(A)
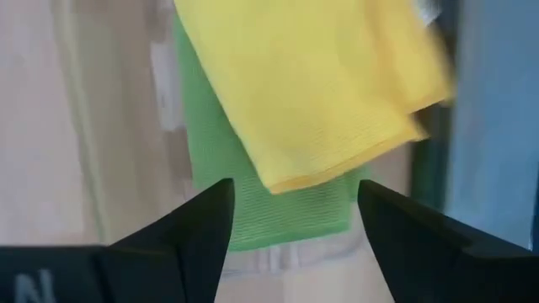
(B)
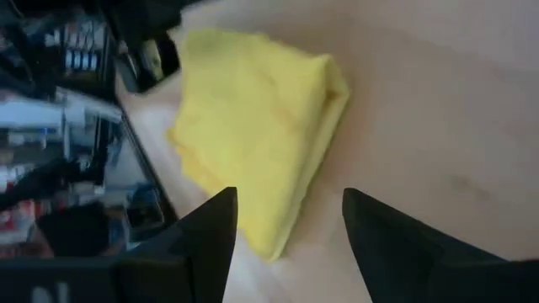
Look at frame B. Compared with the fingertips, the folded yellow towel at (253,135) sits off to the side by 0.02 m left.
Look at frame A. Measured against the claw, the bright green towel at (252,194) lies left.
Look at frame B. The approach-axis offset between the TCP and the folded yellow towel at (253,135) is 0.09 m.
